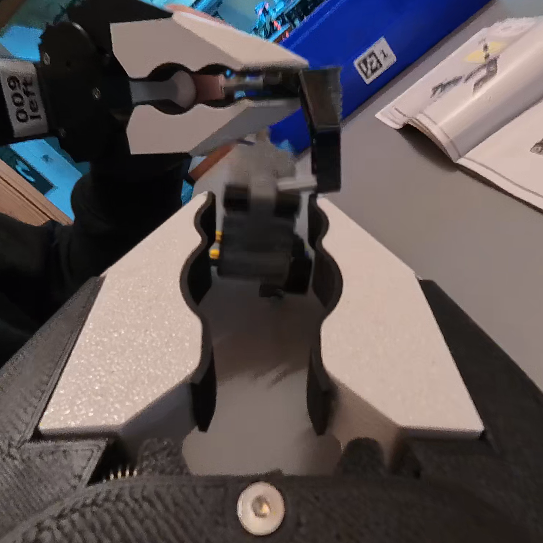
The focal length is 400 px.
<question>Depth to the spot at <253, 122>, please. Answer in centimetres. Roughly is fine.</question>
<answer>I'd say 17 centimetres.</answer>
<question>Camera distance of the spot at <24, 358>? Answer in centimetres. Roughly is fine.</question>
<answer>About 7 centimetres from the camera.</answer>
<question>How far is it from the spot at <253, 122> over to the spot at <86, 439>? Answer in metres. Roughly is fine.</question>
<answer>Straight line: 0.15 metres.</answer>
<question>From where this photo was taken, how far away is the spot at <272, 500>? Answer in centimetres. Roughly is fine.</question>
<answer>That's 6 centimetres.</answer>
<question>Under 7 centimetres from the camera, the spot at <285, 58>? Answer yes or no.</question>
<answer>no</answer>
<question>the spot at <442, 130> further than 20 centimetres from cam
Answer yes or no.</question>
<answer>yes</answer>
